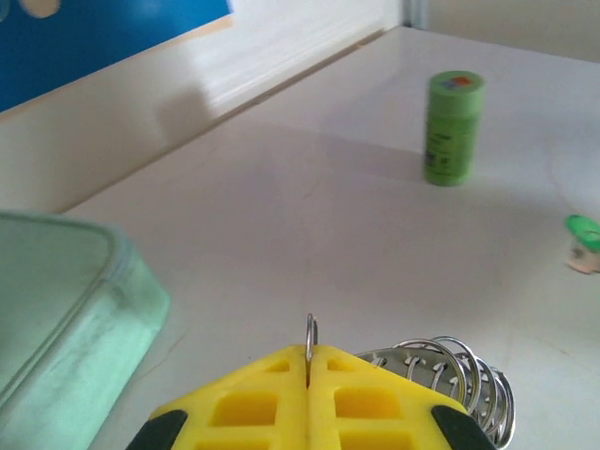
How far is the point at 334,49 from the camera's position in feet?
2.377

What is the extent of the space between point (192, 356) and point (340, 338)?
124 mm

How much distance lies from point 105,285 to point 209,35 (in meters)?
0.421

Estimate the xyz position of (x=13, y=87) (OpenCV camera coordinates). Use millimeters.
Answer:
(-327, -157, 444)

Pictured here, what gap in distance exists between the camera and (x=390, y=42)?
707 millimetres

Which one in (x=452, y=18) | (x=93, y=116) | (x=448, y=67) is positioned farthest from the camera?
(x=452, y=18)

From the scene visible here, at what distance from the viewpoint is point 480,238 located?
1.183ft

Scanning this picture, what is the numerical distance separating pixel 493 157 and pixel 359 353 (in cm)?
28.0

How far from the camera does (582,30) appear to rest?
0.599 meters

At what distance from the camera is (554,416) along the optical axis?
25.0 centimetres

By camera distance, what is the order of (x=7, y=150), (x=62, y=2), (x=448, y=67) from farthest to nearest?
(x=448, y=67)
(x=7, y=150)
(x=62, y=2)

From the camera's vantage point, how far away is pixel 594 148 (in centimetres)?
41.8

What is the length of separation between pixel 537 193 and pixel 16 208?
0.613 meters

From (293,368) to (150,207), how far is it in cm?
44.7

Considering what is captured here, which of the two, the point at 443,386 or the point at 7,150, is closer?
the point at 443,386

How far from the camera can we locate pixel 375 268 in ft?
1.174

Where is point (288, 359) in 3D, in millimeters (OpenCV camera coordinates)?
(-3, 29, 84)

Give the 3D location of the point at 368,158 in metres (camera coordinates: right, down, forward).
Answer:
(0.084, -0.081, 0.475)

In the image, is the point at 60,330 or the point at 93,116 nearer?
the point at 60,330

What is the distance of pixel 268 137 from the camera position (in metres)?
0.549

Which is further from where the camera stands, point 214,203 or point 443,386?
point 214,203

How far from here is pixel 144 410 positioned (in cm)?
30.2

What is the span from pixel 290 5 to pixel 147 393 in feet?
1.926
